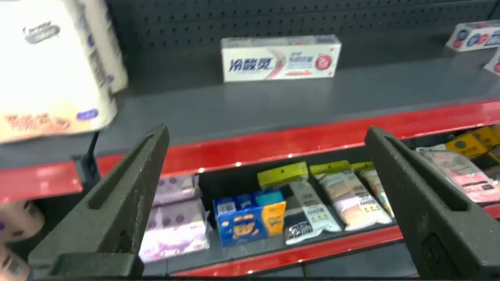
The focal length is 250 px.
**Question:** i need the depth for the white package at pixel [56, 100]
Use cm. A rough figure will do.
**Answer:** 31

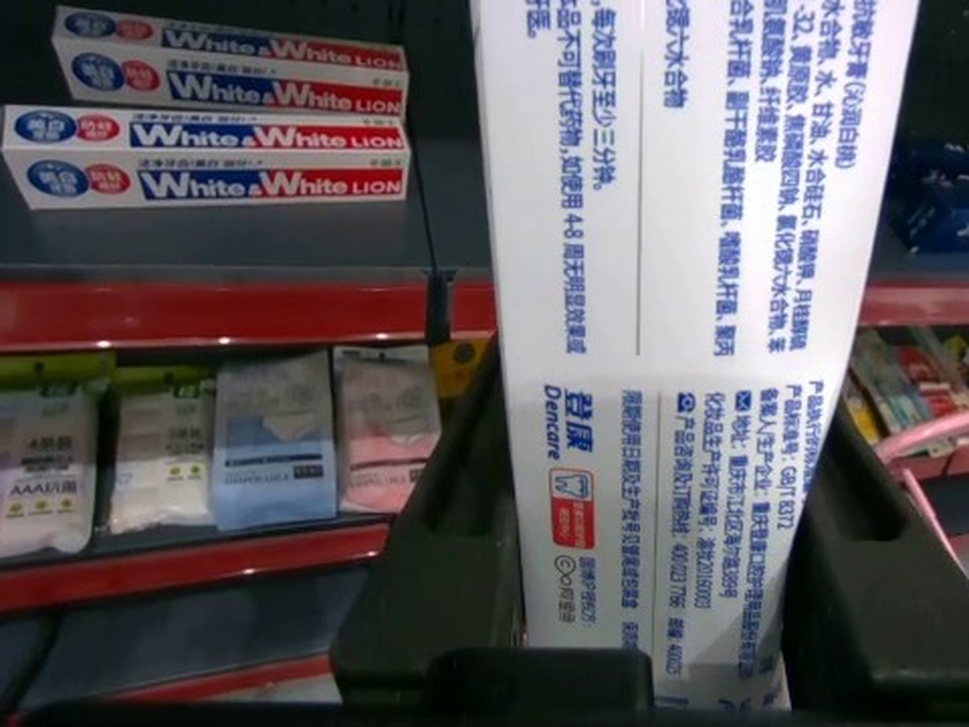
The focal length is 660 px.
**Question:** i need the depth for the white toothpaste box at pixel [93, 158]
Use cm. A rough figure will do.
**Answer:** 36

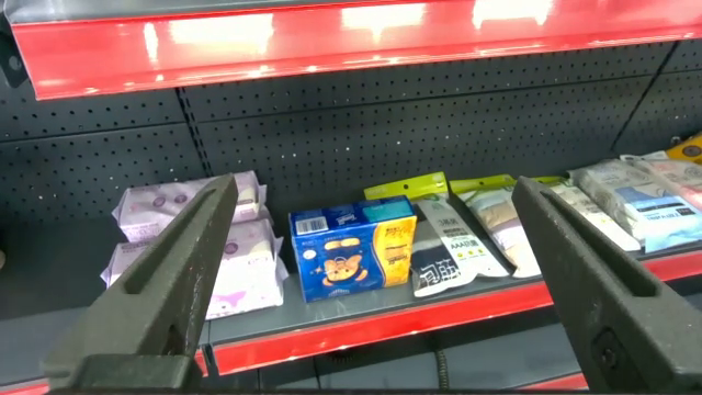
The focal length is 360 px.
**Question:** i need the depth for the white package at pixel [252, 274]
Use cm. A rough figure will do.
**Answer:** 48

